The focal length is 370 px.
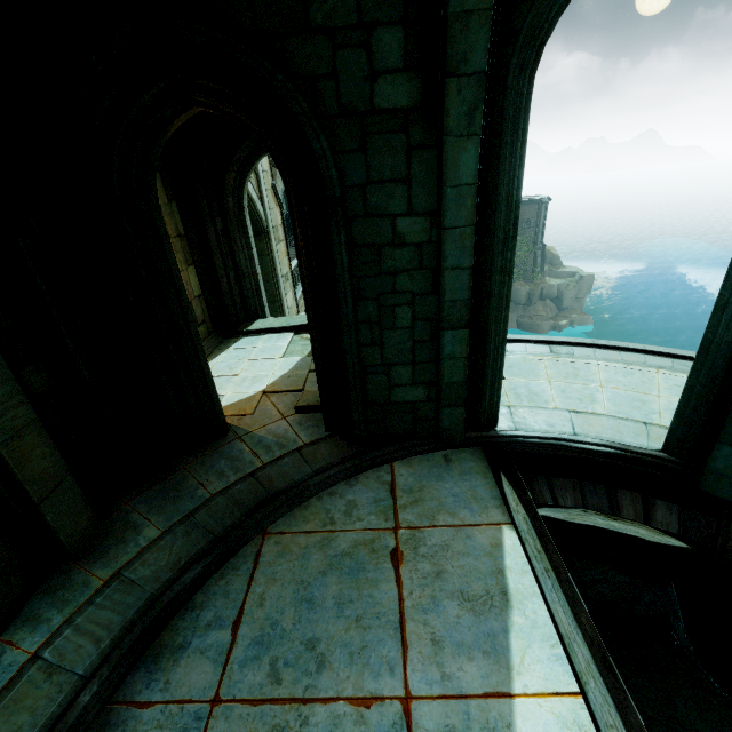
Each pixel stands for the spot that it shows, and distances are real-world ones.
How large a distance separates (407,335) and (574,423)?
3197mm

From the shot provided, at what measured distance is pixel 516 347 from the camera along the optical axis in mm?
8383

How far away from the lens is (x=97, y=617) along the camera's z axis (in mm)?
3705

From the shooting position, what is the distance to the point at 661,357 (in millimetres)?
7438

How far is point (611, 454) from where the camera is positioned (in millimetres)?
5176

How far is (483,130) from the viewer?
374cm

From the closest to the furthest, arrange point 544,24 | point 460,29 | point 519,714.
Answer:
point 519,714 → point 460,29 → point 544,24

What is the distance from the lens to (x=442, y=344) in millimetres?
4832

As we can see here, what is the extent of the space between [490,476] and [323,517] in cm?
232

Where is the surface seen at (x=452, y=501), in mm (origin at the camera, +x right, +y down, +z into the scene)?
(1111, 1745, 4711)

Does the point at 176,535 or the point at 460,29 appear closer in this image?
the point at 460,29

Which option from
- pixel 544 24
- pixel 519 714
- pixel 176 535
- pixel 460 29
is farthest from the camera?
pixel 176 535

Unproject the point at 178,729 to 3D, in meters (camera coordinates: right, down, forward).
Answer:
(-1.50, 2.90, 2.93)

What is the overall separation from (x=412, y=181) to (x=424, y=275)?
3.43ft

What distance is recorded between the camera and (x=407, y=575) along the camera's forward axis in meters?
3.89

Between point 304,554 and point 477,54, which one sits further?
point 304,554

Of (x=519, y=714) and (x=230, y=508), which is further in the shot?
(x=230, y=508)

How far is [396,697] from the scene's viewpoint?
9.83ft

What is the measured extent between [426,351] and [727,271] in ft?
10.9

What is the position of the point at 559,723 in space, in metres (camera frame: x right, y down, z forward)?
(1.47, 2.71, 2.78)

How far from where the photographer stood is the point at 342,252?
4277mm

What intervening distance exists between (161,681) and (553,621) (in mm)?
3640

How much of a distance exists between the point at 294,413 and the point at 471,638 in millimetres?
4374
